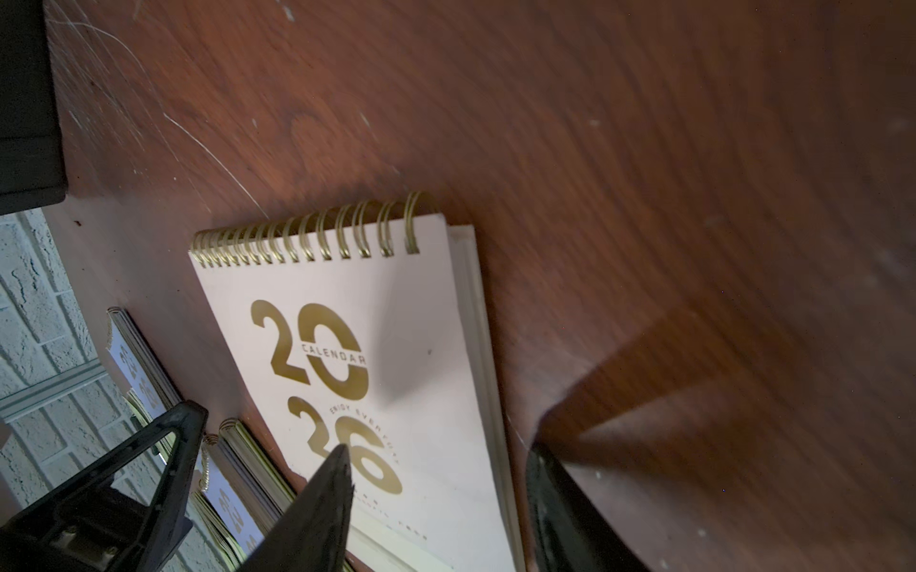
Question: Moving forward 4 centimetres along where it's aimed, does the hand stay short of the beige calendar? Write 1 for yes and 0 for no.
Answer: 0

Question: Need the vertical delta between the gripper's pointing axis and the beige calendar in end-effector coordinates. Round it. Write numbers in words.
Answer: Up: four centimetres

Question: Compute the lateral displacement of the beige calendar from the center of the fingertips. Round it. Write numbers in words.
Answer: Left: three centimetres

